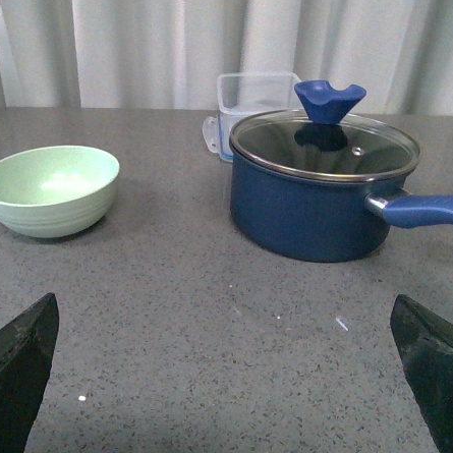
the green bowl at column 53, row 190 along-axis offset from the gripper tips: 328 millimeters
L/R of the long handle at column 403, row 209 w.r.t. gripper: right
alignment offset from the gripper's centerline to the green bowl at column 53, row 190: left by 155 millimeters; down by 135 millimeters
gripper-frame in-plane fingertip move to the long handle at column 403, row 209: right by 154 millimeters; down by 77 millimeters
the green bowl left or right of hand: left
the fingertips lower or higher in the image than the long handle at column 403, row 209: lower
